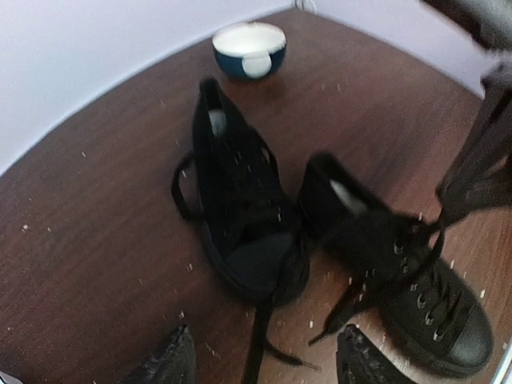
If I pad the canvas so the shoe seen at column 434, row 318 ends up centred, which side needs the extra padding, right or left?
right

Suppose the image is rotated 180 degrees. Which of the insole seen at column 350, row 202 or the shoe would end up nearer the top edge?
the shoe

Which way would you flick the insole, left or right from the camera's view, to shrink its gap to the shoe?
right

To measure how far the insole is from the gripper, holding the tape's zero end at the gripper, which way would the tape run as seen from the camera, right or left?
right

